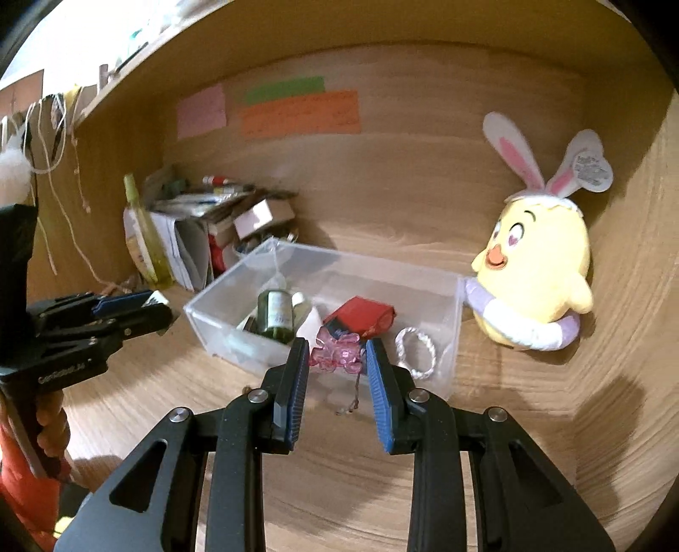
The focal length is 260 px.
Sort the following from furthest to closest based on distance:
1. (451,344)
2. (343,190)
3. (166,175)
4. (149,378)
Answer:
1. (166,175)
2. (343,190)
3. (149,378)
4. (451,344)

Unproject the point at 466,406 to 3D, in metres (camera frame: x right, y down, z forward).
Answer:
(0.131, 0.123, 0.214)

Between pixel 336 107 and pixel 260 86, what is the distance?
0.451 feet

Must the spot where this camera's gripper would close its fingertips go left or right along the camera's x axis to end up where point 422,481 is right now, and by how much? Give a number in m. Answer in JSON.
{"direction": "right", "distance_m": 0.019}

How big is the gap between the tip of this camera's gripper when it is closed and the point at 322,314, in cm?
21.3

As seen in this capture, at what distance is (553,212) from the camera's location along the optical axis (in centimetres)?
18.2

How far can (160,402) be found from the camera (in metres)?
0.23

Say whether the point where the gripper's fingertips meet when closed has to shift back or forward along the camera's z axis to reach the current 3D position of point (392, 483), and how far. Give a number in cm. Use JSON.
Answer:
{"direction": "forward", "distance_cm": 3.4}

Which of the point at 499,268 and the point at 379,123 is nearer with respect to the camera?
the point at 499,268

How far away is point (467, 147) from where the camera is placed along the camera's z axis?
0.28m

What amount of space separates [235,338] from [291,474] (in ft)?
0.44

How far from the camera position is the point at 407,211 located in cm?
36.4

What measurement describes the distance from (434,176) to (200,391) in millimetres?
398

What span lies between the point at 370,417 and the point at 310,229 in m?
0.32

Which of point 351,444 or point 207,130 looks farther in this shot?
point 207,130

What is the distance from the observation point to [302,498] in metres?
0.16

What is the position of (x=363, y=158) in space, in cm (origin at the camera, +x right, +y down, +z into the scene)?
(4.2, -17.7, 34.4)

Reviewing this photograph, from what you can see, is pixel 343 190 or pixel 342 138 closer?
pixel 342 138

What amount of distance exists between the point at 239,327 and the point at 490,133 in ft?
1.30

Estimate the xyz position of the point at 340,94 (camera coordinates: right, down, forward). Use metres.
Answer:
(0.009, -0.262, 0.299)

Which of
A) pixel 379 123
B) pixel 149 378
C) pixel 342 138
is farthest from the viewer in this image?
pixel 342 138

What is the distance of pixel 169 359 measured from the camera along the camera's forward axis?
0.28m

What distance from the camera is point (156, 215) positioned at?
1.131ft

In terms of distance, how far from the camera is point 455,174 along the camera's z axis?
0.30m

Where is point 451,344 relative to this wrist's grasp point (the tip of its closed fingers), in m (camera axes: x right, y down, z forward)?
(0.095, 0.014, 0.065)

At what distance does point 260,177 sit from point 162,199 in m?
0.23

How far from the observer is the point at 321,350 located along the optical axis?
127 mm
